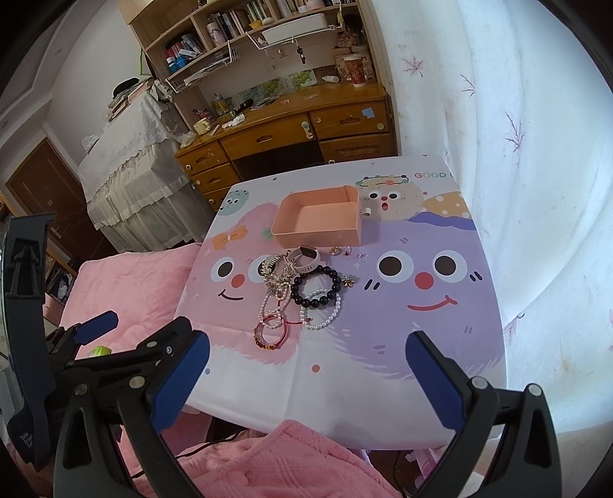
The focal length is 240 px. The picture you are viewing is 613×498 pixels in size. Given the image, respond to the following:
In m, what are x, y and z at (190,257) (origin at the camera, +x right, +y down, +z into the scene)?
(-0.449, -0.025, 0.826)

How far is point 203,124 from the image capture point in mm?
1098

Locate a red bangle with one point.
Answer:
[270,334]

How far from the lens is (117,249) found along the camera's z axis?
1.971 m

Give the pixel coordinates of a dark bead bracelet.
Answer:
(316, 287)

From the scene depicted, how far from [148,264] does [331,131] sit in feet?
3.379

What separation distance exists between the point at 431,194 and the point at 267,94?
136.7 centimetres

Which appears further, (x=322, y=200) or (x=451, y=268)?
(x=322, y=200)

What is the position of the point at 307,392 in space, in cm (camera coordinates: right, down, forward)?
(-0.1, 19.8, 32.2)

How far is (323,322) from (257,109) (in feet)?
3.993

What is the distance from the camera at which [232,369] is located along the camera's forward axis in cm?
38.0

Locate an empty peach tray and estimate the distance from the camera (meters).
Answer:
[318,233], 0.437 meters

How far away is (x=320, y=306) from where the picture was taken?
0.401 meters

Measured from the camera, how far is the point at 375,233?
17.76 inches

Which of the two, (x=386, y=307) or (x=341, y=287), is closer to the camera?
(x=386, y=307)

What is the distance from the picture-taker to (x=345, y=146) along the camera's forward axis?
0.991 m

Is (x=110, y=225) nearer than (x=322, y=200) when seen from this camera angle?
No

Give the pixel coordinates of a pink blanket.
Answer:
[291,464]

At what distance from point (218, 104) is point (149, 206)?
87.7 centimetres

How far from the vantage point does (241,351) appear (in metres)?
0.396

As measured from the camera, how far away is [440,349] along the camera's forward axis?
29.3 cm

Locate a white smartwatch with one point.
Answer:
(305, 259)
